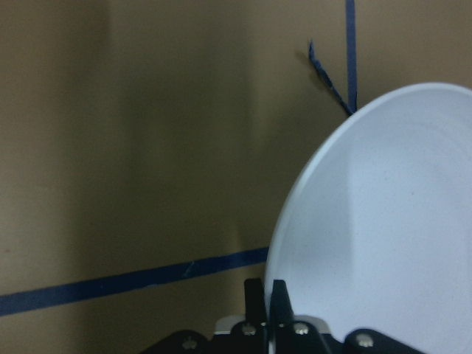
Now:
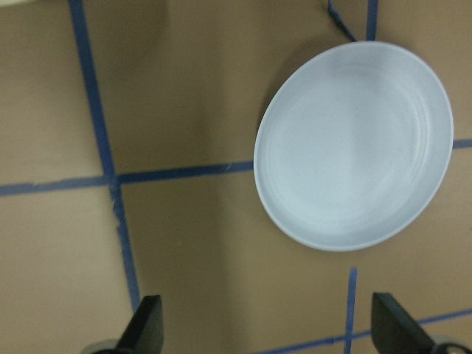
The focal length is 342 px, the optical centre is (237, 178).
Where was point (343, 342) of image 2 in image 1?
out of view
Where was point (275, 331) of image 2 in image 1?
out of view
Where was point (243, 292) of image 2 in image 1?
out of view
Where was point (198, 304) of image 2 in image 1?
out of view
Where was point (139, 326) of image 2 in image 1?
on the gripper
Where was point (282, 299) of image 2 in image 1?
out of view
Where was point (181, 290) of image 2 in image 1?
out of view
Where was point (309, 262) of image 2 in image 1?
out of view
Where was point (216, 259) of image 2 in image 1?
out of view
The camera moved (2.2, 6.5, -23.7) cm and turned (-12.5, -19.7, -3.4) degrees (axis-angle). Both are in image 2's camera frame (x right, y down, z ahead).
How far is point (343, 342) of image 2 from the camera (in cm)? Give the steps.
Match in image 1: out of view, so can't triangulate
Depth by eye: about 43.8 cm
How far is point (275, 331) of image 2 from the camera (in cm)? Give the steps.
Match in image 1: out of view, so can't triangulate
Depth by eye: about 41.3 cm
